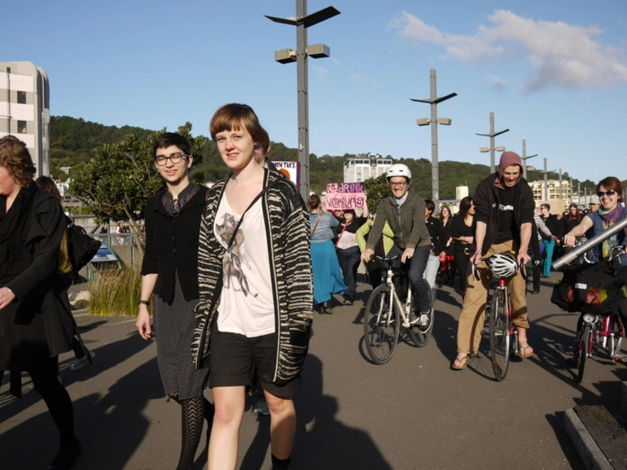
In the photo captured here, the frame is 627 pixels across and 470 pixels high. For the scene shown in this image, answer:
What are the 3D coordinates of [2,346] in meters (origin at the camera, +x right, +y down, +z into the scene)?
(-1.84, 0.66, 4.25)

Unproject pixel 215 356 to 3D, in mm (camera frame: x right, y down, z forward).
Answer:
(-483, 600, 3533)

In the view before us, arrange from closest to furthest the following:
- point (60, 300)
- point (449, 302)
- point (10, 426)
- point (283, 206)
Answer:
point (283, 206), point (60, 300), point (10, 426), point (449, 302)

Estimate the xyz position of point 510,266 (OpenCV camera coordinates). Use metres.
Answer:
(1.85, 0.29, 6.73)

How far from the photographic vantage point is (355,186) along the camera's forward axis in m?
17.4

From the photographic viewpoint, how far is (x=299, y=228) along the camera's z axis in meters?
3.49

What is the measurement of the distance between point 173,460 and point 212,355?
4.84ft

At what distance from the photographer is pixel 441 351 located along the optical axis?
8.38m

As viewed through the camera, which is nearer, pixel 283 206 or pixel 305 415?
pixel 283 206

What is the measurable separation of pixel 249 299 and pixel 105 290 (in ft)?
29.5

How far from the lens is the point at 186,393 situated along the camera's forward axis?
161 inches

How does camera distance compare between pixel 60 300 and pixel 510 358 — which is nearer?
pixel 60 300

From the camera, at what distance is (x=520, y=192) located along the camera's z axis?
7094mm

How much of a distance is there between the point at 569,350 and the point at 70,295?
9355 millimetres

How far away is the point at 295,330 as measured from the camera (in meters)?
3.45

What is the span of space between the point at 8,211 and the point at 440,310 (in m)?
9.10

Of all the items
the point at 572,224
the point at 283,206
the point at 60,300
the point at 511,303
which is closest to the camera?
the point at 283,206

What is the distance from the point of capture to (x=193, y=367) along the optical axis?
4066mm

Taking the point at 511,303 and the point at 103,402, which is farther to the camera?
the point at 511,303

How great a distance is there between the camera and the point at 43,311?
4.39 meters

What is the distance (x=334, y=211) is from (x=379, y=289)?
9614 millimetres

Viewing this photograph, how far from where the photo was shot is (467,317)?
7246mm

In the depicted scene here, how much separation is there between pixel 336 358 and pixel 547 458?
3.72 m
